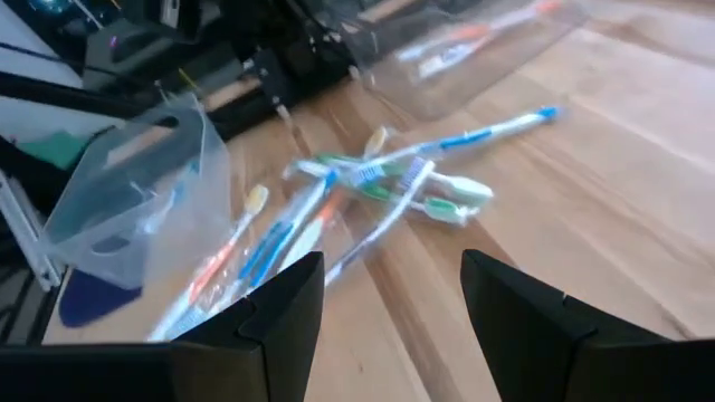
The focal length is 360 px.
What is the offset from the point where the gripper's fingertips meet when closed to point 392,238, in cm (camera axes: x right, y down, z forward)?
(1.1, 1.0, 17.0)

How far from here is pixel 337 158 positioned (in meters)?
0.350

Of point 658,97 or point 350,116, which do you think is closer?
point 658,97

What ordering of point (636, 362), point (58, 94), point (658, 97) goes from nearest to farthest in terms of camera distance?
point (636, 362) < point (658, 97) < point (58, 94)

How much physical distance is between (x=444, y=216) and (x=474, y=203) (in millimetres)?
26

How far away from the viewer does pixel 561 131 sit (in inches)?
11.49

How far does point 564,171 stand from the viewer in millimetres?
264

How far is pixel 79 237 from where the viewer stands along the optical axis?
0.286 metres

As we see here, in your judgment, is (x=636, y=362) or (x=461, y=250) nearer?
(x=636, y=362)

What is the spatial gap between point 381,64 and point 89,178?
0.359 m

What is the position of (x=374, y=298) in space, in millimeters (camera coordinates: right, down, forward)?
(7, 68, 251)

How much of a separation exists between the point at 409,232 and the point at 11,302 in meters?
0.464

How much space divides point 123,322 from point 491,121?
1.241 ft

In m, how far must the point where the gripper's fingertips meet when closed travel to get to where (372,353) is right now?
0.139

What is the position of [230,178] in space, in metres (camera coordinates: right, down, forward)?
(-0.157, -0.026, 0.422)

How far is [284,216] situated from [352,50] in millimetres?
251

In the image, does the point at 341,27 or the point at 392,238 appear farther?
the point at 341,27

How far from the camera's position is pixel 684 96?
271 mm

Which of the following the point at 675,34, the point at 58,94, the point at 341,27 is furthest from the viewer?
the point at 341,27

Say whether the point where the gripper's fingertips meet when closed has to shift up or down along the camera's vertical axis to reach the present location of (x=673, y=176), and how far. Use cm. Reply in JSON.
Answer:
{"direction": "up", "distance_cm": 3.4}

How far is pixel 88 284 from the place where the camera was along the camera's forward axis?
1.226 feet

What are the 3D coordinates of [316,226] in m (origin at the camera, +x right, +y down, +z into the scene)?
(-0.041, 0.021, 0.308)

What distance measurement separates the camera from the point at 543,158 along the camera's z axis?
0.280m

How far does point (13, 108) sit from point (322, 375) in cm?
365.1

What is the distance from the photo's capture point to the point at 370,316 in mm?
243

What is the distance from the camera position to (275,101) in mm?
466

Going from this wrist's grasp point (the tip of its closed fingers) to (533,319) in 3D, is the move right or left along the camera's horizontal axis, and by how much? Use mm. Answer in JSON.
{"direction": "right", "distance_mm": 22}
